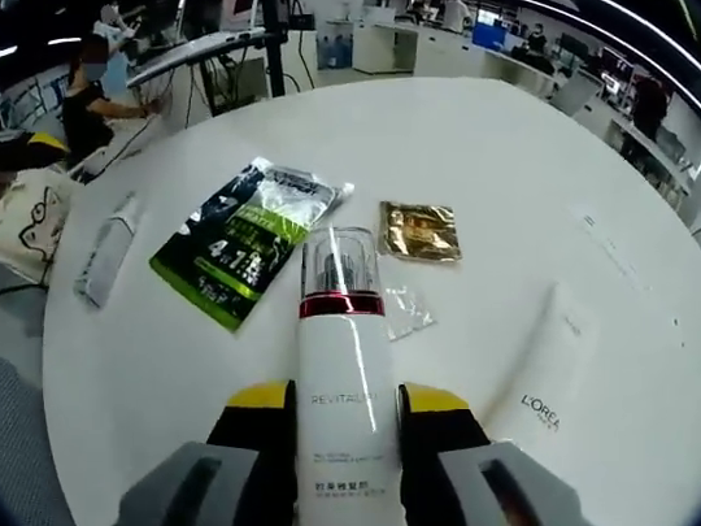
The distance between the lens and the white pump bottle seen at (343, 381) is 94 millimetres.
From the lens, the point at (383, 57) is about 2818 millimetres away.
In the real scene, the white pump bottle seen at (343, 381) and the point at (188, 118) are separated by 1815 millimetres, point to point.
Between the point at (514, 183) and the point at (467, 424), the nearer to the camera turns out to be the point at (467, 424).
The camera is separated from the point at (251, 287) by 179 millimetres.
